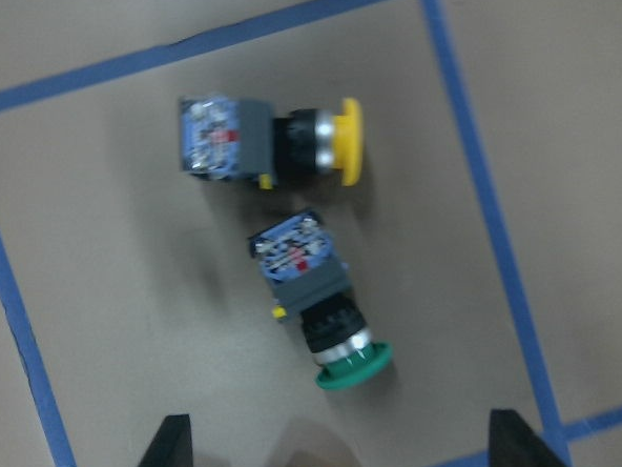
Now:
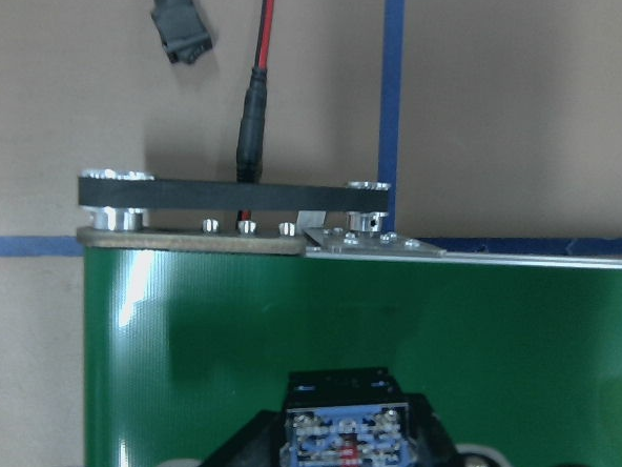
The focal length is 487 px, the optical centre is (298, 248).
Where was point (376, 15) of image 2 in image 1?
out of view
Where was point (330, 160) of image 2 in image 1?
out of view
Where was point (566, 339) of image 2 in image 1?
out of view
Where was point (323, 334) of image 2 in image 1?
out of view
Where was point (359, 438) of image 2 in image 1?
moved
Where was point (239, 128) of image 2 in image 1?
out of view
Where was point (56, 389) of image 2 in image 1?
out of view
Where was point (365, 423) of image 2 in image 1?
moved
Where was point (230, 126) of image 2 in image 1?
out of view
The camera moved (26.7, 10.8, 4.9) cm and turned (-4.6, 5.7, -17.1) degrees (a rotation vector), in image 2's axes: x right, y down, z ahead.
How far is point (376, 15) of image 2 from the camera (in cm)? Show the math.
In image 1: out of view, so can't triangulate
Estimated depth ~ 23.8 cm
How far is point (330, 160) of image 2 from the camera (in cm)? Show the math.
In image 1: out of view, so can't triangulate
Estimated depth ~ 24.5 cm
